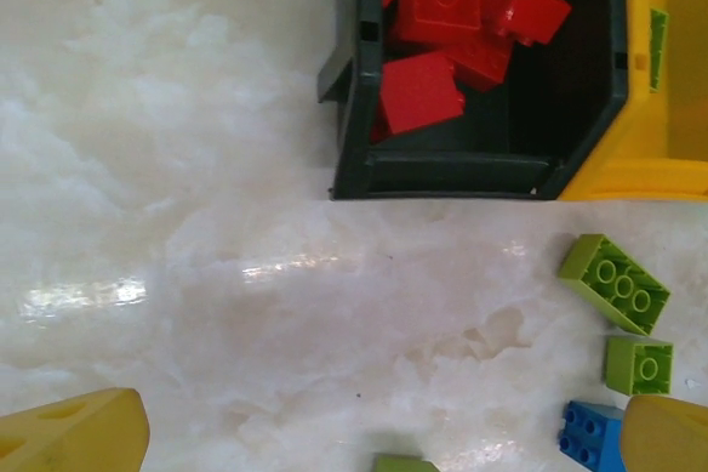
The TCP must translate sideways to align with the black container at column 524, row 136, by 3.0 in to the right.
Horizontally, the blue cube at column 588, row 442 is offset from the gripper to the right.
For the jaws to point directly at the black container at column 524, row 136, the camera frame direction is up.
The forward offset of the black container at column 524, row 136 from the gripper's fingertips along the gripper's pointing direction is 7.4 in.
